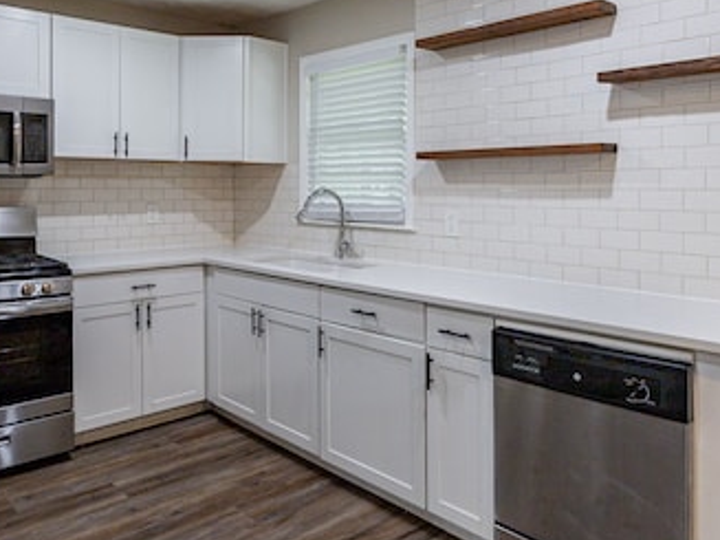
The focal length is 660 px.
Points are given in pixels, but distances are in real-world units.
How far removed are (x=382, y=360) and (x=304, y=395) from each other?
0.59 meters

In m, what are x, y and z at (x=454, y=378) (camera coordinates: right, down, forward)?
(0.35, 0.40, 2.61)

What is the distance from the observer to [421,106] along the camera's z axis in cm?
337

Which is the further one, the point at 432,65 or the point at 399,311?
the point at 432,65

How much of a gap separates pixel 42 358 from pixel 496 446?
2184mm

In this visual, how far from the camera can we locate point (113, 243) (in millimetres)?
4092

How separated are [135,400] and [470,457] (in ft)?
6.43

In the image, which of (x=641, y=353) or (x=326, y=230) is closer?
(x=641, y=353)

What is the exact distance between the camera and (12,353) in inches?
123

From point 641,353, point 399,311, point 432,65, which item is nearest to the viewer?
point 641,353

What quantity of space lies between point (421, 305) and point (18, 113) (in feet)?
7.40

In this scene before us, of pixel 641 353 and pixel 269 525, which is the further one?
pixel 269 525

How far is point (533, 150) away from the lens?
2826 mm

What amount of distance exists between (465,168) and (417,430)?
1.26 metres

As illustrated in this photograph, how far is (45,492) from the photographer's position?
9.92ft

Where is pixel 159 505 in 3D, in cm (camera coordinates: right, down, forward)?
(-87, 100, 293)

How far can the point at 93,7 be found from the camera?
3.80 m

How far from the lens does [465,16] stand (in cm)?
312

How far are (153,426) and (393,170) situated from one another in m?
1.98

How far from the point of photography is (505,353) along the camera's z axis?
240 centimetres

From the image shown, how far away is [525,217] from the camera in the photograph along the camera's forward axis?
3015 millimetres

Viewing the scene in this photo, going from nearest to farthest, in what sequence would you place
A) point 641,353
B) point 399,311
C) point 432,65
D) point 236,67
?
point 641,353, point 399,311, point 432,65, point 236,67

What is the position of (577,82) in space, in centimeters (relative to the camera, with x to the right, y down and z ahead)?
(92, -80, 276)
